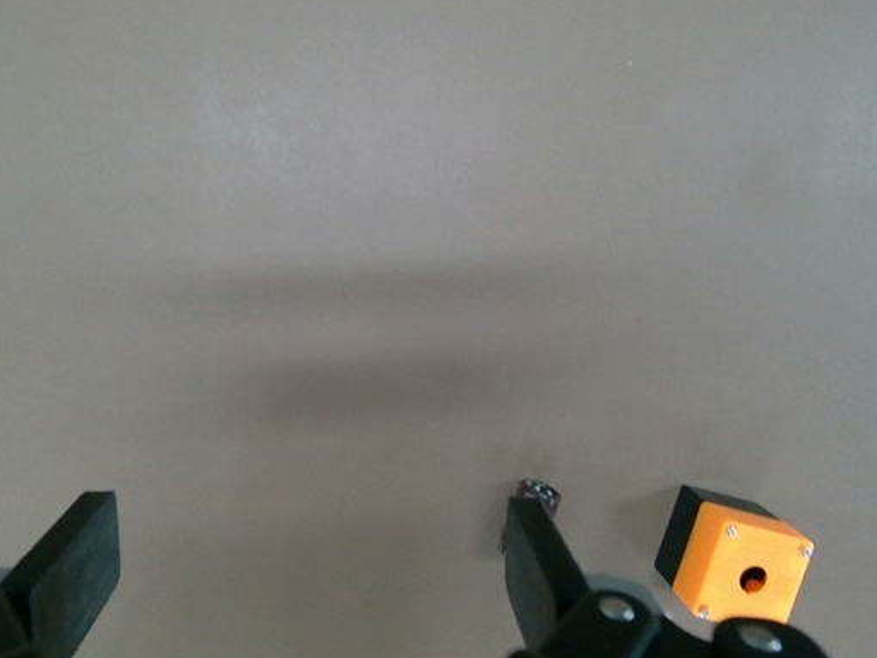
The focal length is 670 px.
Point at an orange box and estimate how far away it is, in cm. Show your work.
Position in the image: (735, 568)
Edge pixels: (709, 621), (753, 504)
Size in the image = sqrt((753 - 709)**2 + (621 - 504)**2) = 125 px
Real size ~ 9.7 cm
Distance from the camera = focal length * real size / size in the image = 670 * 9.7 / 125 = 52.0 cm
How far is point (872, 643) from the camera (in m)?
0.57
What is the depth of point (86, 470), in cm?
52.3
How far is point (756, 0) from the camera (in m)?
0.49
